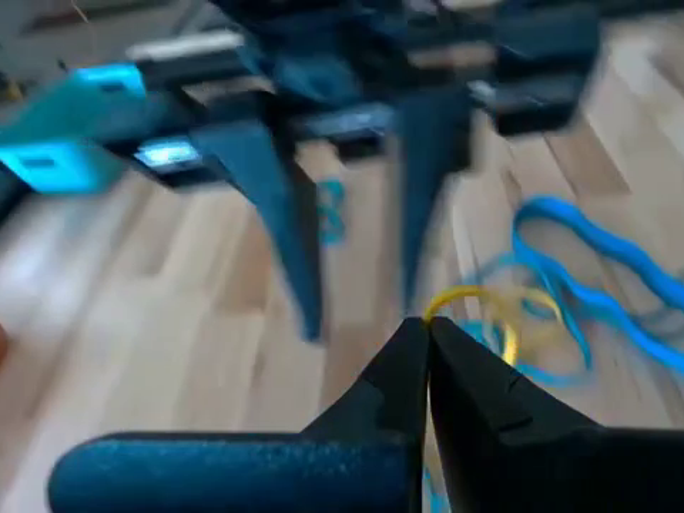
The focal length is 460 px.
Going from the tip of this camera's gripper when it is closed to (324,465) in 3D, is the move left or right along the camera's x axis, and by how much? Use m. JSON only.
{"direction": "left", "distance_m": 0.022}

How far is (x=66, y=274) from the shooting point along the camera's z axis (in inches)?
15.23

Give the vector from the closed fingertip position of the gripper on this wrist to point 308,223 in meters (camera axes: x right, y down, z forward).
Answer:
(-0.033, -0.032, 0.063)

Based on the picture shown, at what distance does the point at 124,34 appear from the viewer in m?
3.607

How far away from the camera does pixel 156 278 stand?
1.179 feet

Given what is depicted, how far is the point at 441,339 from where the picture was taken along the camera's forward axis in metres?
0.090

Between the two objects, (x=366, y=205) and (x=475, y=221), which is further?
(x=366, y=205)

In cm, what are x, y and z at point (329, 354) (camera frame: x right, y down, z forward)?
(-0.6, 5.8, 27.7)

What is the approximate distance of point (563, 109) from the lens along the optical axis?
0.173 metres

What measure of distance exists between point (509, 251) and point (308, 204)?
0.177 metres

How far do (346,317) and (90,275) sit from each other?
217mm

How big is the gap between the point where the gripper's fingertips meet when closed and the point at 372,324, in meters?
0.179

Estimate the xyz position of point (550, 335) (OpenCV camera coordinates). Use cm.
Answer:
(11.8, 4.5, 25.0)

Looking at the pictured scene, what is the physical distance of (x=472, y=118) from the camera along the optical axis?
152 mm

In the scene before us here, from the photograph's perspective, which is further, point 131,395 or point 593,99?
point 593,99

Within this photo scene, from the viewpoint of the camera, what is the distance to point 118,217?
43.0cm

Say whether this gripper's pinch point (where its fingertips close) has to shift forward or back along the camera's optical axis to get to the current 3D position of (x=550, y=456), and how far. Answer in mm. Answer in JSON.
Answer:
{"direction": "back", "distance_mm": 64}

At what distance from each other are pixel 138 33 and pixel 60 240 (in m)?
3.760

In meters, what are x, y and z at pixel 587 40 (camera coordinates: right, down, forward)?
(0.074, -0.066, 0.133)

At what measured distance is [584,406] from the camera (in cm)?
21.9

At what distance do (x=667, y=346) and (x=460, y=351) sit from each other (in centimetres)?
19.8

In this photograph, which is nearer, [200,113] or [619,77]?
[200,113]

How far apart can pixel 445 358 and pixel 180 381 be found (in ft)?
0.795

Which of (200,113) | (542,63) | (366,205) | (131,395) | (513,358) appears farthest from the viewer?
(366,205)

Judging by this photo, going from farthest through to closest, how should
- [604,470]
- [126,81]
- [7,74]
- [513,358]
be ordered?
[7,74] → [126,81] → [513,358] → [604,470]

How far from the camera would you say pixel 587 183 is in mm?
330

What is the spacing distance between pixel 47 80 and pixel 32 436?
12.331 ft
